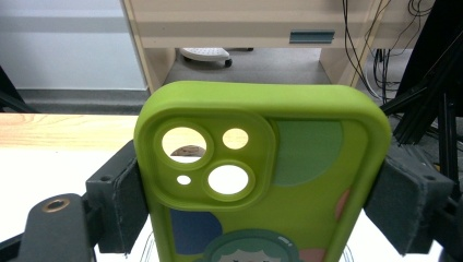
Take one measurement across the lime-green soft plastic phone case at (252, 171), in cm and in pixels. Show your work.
Real size ≈ 6.7 cm
Endpoints: (141, 171), (377, 171)
Apparent size = 377 − 141 = 236 px
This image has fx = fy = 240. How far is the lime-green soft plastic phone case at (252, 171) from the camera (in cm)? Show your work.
Distance from the camera = focal length × real size / apparent size = 240 × 6.7 / 236 = 6.8 cm
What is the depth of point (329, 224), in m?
0.076
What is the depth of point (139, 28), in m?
1.225
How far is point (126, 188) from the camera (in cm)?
6.7
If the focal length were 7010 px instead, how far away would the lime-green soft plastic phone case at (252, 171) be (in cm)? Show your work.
Distance from the camera = focal length × real size / apparent size = 7010 × 6.7 / 236 = 199.0 cm
